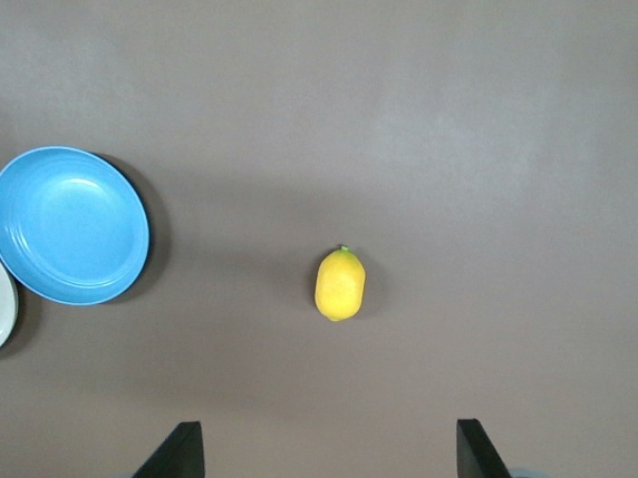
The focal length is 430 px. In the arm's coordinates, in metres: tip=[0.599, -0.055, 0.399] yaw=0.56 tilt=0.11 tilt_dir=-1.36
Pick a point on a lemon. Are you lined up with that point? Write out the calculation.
Lemon: pixel (340, 273)
Where the gripper would land: (359, 248)
Gap right in the picture ~ -0.020 m
Gap up in the picture ~ -0.021 m
Picture right, in the arm's axes = (cos(yaw), sin(yaw)) = (cos(0.56), sin(0.56)) = (0.847, 0.531)
Picture up, in the arm's axes = (-sin(yaw), cos(yaw)) = (-0.531, 0.847)
Move = gap right * picture right + gap up * picture up = -0.020 * (0.847, 0.531) + (-0.021) * (-0.531, 0.847) = (-0.006, -0.028) m
New position = tip + move = (0.599, -0.055) + (-0.006, -0.028) = (0.593, -0.083) m
Distance to move = sqrt((-0.006)**2 + (-0.028)**2) = 0.029 m
Lined up (within 0.02 m)? 0.029 >= 0.02, so no
